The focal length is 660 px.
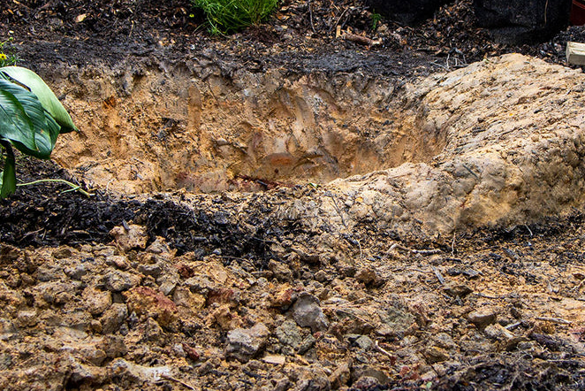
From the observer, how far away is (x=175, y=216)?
3.20m

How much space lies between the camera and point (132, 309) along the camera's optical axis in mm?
2596

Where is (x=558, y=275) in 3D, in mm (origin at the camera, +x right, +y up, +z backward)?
(1161, -347, -2958)

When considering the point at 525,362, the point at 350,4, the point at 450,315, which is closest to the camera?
the point at 525,362

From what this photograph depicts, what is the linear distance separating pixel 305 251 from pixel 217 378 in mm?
903

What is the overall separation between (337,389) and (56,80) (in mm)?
3248

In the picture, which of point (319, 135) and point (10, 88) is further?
point (319, 135)

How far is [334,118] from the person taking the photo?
488cm

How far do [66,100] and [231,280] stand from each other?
236 centimetres

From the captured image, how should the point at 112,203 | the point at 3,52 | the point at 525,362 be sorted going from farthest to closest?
the point at 3,52 > the point at 112,203 > the point at 525,362

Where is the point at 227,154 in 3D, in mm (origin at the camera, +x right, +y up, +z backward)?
(-493, 313, -4972)

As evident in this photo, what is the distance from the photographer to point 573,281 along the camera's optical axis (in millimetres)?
2894

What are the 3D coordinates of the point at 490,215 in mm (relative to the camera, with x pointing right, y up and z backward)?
(983, -96, -3336)

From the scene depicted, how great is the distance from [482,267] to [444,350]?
0.74 metres

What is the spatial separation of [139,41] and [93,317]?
3120 mm

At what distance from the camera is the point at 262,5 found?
17.7 feet

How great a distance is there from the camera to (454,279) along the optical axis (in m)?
2.92

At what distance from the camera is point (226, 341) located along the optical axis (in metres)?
2.50

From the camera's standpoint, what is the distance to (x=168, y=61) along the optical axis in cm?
485

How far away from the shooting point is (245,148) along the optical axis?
16.3 feet

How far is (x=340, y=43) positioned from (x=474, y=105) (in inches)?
61.3

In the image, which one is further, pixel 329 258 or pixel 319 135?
pixel 319 135

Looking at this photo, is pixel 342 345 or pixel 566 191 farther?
pixel 566 191
